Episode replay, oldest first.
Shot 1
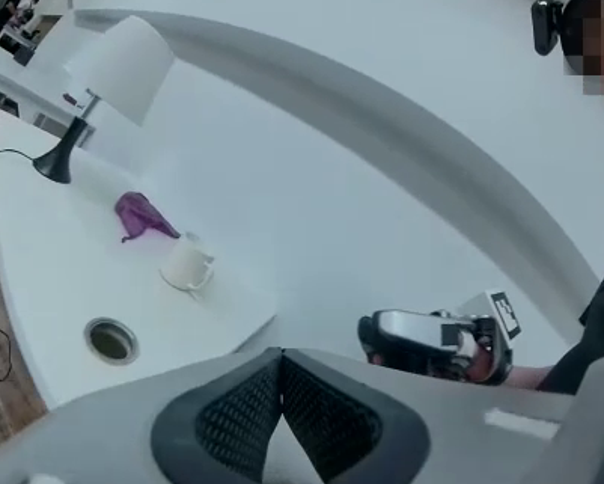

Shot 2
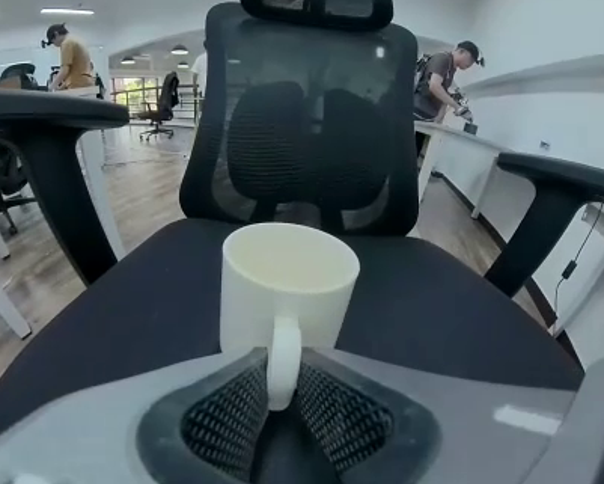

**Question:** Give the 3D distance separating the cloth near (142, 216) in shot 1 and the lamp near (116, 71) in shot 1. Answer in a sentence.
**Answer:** My estimate is 32.8 cm.

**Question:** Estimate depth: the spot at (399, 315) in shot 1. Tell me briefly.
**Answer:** Roughly 19.0 cm.

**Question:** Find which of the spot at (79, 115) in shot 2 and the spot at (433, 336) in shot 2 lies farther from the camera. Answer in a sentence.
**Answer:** The spot at (433, 336) in shot 2 is further.

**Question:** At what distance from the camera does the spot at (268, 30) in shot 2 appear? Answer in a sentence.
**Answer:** I'd say 39.4 cm.

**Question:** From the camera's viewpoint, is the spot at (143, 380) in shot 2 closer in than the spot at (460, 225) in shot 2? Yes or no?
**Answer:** Yes

